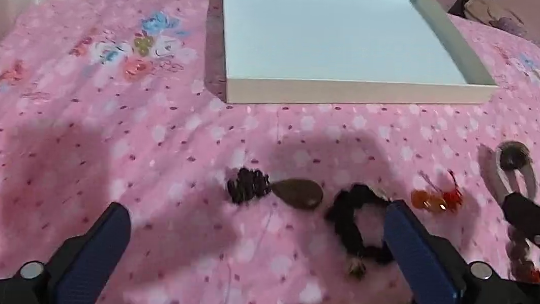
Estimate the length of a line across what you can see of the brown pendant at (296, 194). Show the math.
Real span ≈ 3.8 cm
Endpoints: (275, 194), (323, 194)
Span in the image = 323 − 275 = 48 px
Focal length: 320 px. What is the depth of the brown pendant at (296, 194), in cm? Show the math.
Distance from the camera = focal length × real span / span in the image = 320 × 3.8 / 48 = 25.3 cm
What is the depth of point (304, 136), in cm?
27.5
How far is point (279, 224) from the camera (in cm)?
22.1
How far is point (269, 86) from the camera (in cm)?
27.6
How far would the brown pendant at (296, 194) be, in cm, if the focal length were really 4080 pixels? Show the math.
Distance from the camera = focal length × real span / span in the image = 4080 × 3.8 / 48 = 323.0 cm
